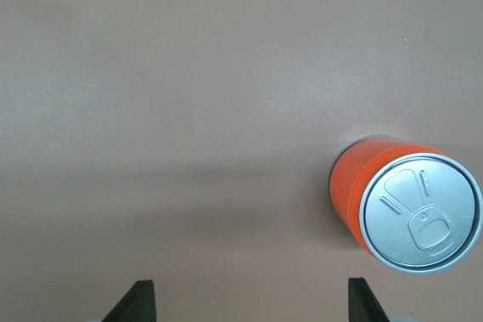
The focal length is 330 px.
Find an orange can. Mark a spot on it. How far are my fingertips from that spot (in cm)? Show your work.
Where the fingertips would meet: at (252, 283), depth ~ 16.4 cm
Orange can: at (410, 204), depth ~ 43.5 cm
Ahead = object depth - fingertip depth = 43.5 - 16.4 = 27.1 cm
Right of the fingertips ~ 19.2 cm
Down from the fingertips ~ -0.6 cm
Distance = sqrt(ahead**2 + right**2 + down**2) = sqrt(27.1**2 + 19.2**2 + (-0.6)**2) = 33.2 cm
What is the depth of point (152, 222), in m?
0.65
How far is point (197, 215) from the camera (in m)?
0.65
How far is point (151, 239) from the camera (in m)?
0.66
